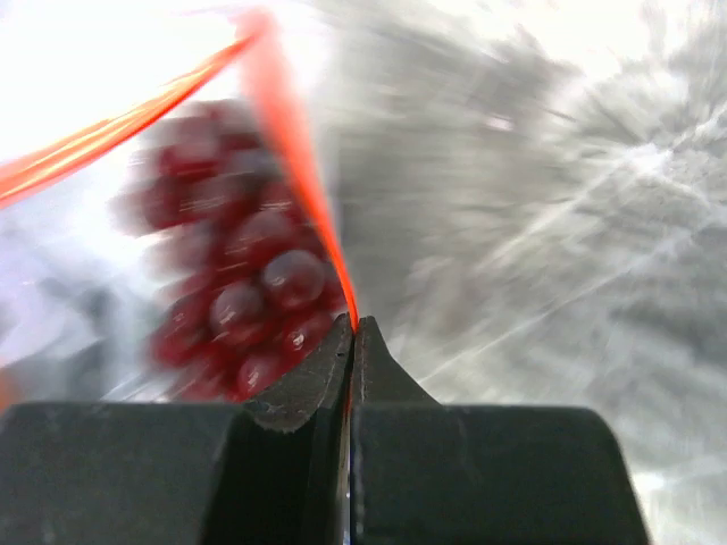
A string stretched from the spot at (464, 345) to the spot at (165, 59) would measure 21 cm.
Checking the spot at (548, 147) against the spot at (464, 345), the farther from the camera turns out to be the spot at (464, 345).
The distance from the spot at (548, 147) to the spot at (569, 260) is 4 cm.
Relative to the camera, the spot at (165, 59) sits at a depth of 24 cm.
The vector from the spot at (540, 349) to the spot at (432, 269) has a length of 5 cm.
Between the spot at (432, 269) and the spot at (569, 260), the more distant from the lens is the spot at (432, 269).
